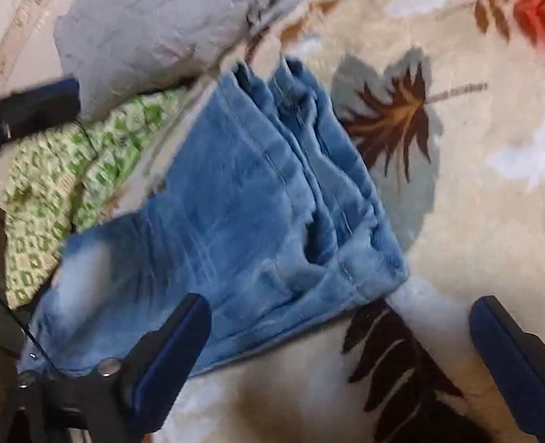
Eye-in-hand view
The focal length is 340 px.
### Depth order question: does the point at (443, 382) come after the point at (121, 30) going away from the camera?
No.

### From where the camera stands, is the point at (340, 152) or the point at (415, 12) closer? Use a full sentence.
For the point at (340, 152) versus the point at (415, 12), closer to the camera is the point at (340, 152).

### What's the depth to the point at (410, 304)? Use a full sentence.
The camera is separated from the point at (410, 304) by 13 cm.

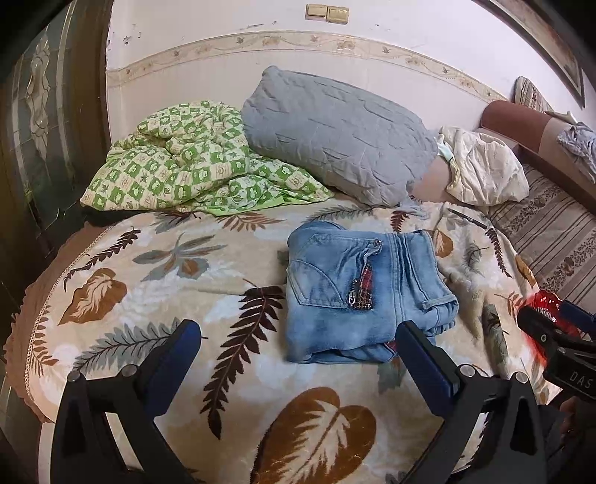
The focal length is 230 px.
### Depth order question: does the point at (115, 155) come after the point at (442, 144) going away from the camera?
No.

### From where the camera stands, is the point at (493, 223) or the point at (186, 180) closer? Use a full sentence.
For the point at (493, 223) versus the point at (186, 180), closer to the camera is the point at (186, 180).

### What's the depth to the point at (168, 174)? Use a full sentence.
The camera is separated from the point at (168, 174) by 49 cm.

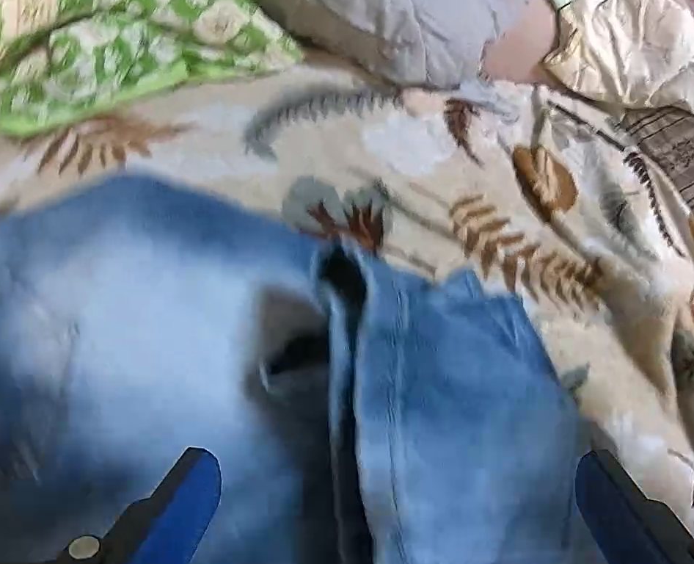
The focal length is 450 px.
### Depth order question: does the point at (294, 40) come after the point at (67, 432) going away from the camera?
Yes.

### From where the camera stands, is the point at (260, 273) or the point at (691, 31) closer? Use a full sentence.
For the point at (260, 273) versus the point at (691, 31), closer to the camera is the point at (260, 273).

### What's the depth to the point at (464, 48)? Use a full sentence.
The camera is separated from the point at (464, 48) by 45 cm.

